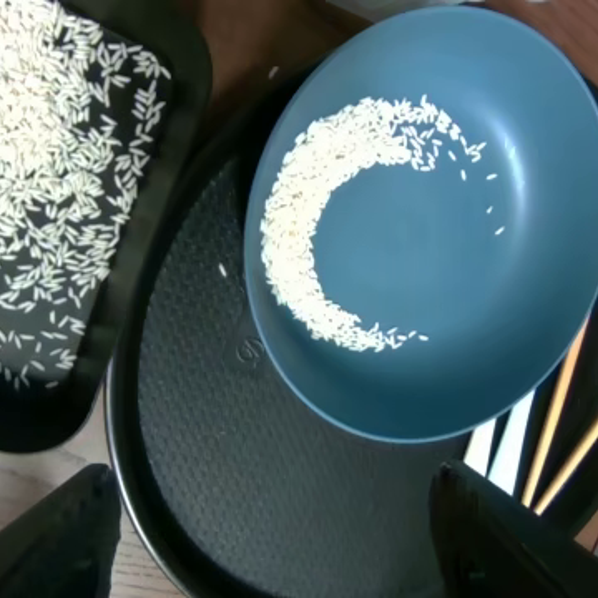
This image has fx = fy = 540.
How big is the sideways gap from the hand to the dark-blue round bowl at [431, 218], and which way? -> 8.8 centimeters to the right, more or less.
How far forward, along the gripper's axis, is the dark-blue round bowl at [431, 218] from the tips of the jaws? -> 22.0 centimeters forward.
